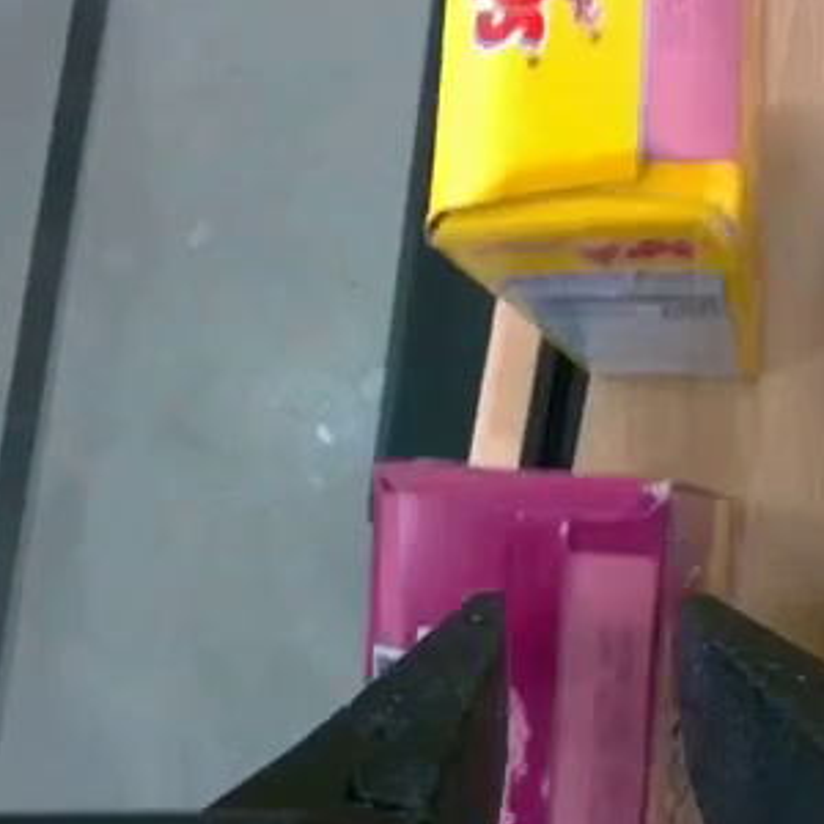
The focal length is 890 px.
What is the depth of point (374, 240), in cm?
125.4
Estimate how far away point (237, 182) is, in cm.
132.7
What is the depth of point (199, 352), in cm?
133.5
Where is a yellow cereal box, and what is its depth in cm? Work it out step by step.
Position in the image: (589, 215)
Endpoints: (433, 171), (748, 174)
Size in the image = √((748 − 433)² + (174 − 171)²) = 315 px
Physical size ≈ 4.2 cm
Depth = focal length × physical size / size in the image = 890 × 4.2 / 315 = 11.9 cm
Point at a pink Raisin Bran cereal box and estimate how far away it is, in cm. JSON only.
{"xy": [589, 547], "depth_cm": 11.3}
